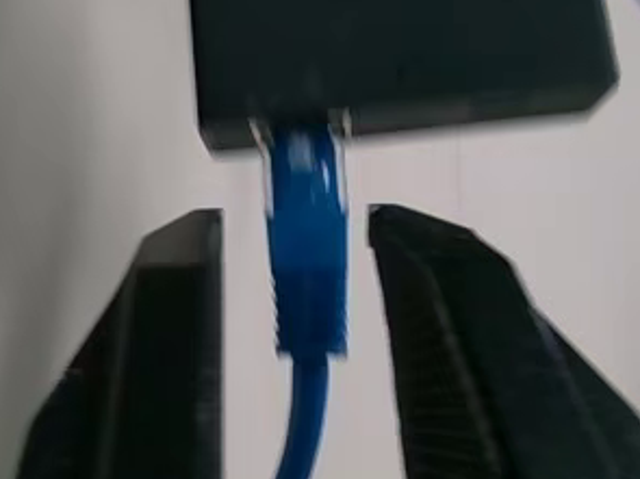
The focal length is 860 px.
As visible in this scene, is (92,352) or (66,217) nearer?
(92,352)

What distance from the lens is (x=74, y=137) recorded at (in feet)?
0.686

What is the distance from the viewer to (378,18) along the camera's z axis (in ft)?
0.376

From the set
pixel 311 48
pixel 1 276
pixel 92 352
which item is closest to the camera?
pixel 92 352

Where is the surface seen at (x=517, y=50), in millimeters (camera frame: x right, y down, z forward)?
(26, -25, 115)

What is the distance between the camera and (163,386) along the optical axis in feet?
0.224

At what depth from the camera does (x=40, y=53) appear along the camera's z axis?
0.208 m

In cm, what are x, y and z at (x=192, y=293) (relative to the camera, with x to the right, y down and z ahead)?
(-1.2, 0.5, 7.9)

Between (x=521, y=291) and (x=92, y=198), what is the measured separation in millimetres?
148

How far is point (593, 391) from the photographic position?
0.230 feet

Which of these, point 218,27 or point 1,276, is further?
point 1,276

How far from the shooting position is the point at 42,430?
66 mm

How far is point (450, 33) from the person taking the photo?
11.5cm

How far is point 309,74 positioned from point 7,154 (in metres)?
0.103

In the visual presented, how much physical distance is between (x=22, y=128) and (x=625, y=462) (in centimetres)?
16.4

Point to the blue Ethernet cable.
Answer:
[306, 235]

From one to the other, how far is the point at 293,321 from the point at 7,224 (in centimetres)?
9.5

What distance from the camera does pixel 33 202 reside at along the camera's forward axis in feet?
0.632
